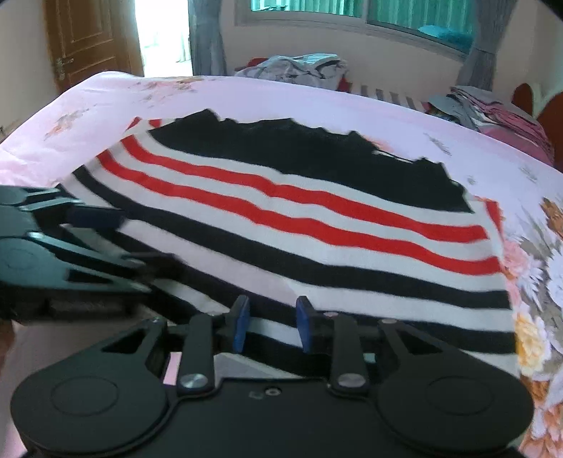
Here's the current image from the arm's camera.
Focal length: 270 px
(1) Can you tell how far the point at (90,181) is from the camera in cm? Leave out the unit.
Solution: 23.7
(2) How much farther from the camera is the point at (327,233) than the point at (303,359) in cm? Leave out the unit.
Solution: 6.1
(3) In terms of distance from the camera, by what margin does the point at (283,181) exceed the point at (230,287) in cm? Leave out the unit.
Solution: 7.1
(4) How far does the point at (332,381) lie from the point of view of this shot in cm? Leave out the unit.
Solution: 5.5
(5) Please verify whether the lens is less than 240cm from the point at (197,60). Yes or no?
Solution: yes
